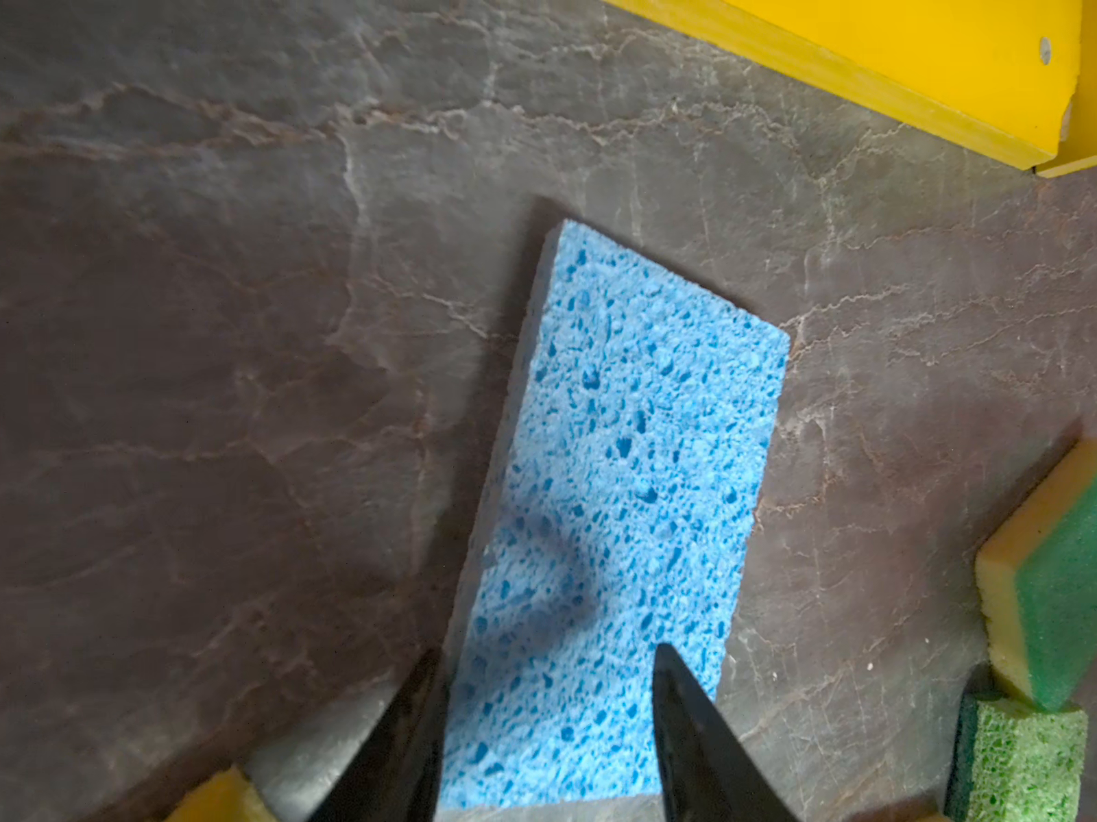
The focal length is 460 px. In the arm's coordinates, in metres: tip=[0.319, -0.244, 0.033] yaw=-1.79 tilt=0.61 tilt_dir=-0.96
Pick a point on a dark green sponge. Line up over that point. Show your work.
Dark green sponge: at (1018, 760)
Where the gripper would land: (535, 650)
Error right in the picture ~ 0.217 m
Error up in the picture ~ -0.090 m
Picture right, in the arm's axes = (cos(yaw), sin(yaw)) = (cos(-1.79), sin(-1.79)) = (-0.217, -0.976)
Picture up, in the arm's axes = (-sin(yaw), cos(yaw)) = (0.976, -0.217)
Move = error right * picture right + error up * picture up = 0.217 * (-0.217, -0.976) + (-0.090) * (0.976, -0.217) = (-0.135, -0.192) m
New position = tip + move = (0.319, -0.244) + (-0.135, -0.192) = (0.184, -0.436) m
Distance to move = sqrt((-0.135)**2 + (-0.192)**2) = 0.235 m
Lined up before the move (within 0.02 m)? 0.235 >= 0.02, so no
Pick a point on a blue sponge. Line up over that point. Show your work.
Blue sponge: at (648, 369)
Where the gripper would land: (535, 650)
Error right in the picture ~ 0.029 m
Error up in the picture ~ 0.059 m
Picture right, in the arm's axes = (cos(yaw), sin(yaw)) = (cos(-1.79), sin(-1.79)) = (-0.217, -0.976)
Picture up, in the arm's axes = (-sin(yaw), cos(yaw)) = (0.976, -0.217)
Move = error right * picture right + error up * picture up = 0.029 * (-0.217, -0.976) + 0.059 * (0.976, -0.217) = (0.051, -0.041) m
New position = tip + move = (0.319, -0.244) + (0.051, -0.041) = (0.370, -0.285) m
Distance to move = sqrt(0.051**2 + (-0.041)**2) = 0.065 m
Lined up before the move (within 0.02 m)? 0.065 >= 0.02, so no
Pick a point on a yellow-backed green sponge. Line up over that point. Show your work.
Yellow-backed green sponge: at (1064, 563)
Where the gripper would land: (535, 650)
Error right in the picture ~ 0.244 m
Error up in the picture ~ -0.015 m (measured in the arm's xy plane; from this camera angle, the point appears above the landing spot)
Picture right, in the arm's axes = (cos(yaw), sin(yaw)) = (cos(-1.79), sin(-1.79)) = (-0.217, -0.976)
Picture up, in the arm's axes = (-sin(yaw), cos(yaw)) = (0.976, -0.217)
Move = error right * picture right + error up * picture up = 0.244 * (-0.217, -0.976) + (-0.015) * (0.976, -0.217) = (-0.068, -0.235) m
New position = tip + move = (0.319, -0.244) + (-0.068, -0.235) = (0.251, -0.479) m
Distance to move = sqrt((-0.068)**2 + (-0.235)**2) = 0.245 m
Lined up before the move (within 0.02 m)? 0.245 >= 0.02, so no
